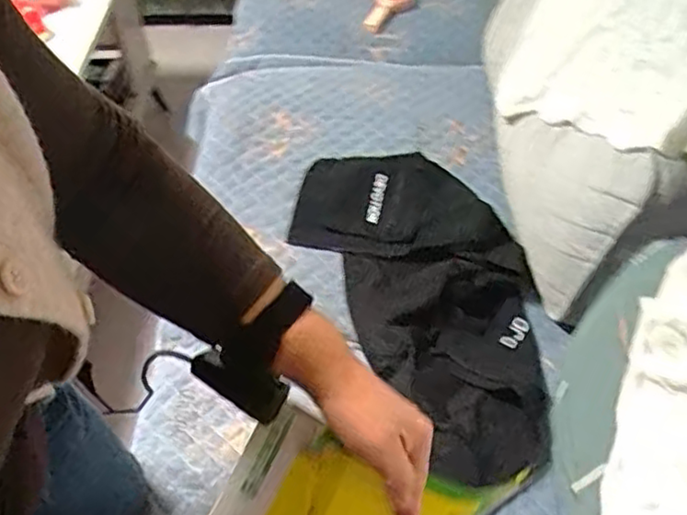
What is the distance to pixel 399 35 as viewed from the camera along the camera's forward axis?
1.52 m

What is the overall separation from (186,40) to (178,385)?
134.0 cm

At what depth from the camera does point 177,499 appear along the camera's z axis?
0.86m

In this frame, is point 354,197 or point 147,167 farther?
point 354,197

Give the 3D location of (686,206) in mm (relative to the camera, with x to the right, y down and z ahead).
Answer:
(441, -66, 873)

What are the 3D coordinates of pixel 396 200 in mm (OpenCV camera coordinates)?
(93, -100, 1185)

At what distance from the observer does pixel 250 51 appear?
1.52 meters

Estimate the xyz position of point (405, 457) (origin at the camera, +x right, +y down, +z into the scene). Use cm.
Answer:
(4.0, 13.0, 44.3)

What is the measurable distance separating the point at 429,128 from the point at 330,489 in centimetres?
95.5

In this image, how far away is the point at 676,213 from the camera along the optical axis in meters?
0.89

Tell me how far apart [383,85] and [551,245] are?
58.5cm

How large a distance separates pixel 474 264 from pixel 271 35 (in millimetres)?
877

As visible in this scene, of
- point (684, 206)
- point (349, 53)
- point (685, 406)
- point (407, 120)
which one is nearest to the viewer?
point (685, 406)

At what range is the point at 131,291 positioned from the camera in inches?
18.28

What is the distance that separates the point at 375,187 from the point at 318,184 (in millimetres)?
113

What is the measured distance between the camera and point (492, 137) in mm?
1297

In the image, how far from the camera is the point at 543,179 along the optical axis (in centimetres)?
105.0

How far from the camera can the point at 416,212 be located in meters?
1.18

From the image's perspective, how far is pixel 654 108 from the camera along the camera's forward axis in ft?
2.90

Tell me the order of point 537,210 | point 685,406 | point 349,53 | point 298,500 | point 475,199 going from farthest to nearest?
1. point 349,53
2. point 475,199
3. point 537,210
4. point 685,406
5. point 298,500

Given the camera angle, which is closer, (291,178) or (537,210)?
(537,210)

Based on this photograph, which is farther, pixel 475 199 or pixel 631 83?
pixel 475 199

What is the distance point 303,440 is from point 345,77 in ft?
3.51
